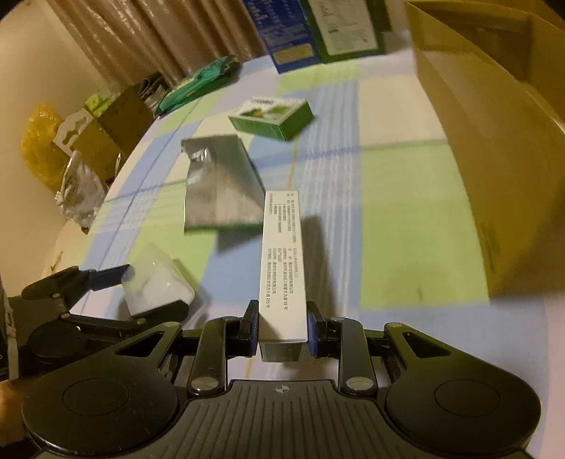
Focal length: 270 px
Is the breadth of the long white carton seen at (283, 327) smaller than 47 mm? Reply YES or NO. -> YES
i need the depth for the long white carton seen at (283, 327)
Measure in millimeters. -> 116 mm, roughly.
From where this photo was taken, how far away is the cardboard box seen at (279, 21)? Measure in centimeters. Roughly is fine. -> 35 cm.
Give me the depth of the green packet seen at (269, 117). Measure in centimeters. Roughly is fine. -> Looks like 30 cm.
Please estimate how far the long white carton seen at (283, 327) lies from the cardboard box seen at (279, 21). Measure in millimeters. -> My estimate is 495 mm.
